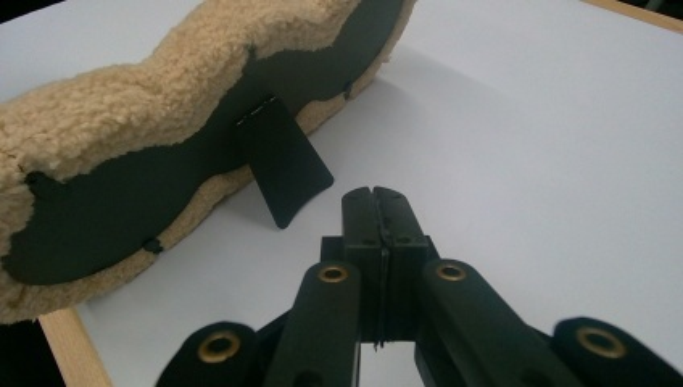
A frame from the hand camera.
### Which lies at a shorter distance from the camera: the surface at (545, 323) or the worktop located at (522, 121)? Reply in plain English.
Weighing the surface at (545, 323) against the worktop located at (522, 121) for camera distance, the nearer is the surface at (545, 323).

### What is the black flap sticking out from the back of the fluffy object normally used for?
It is normally used as a stand to prop the object upright.

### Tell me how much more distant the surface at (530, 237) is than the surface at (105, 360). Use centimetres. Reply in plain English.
In this image, the surface at (530, 237) is behind the surface at (105, 360) by roughly 3.2 cm.

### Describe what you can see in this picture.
A black robot gripper with its jaws closed is over a white surface, near a fluffy beige object with a dark backing and a fold-out flap.

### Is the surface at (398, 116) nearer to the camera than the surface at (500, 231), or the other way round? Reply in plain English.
Of the surface at (500, 231) and the surface at (398, 116), nearest the camera position is the surface at (500, 231).

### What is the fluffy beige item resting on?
A white surface

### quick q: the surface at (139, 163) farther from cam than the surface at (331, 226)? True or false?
False.

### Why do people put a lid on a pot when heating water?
A lid keeps the heat in so the water boils faster.

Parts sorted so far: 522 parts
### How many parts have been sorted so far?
522 parts

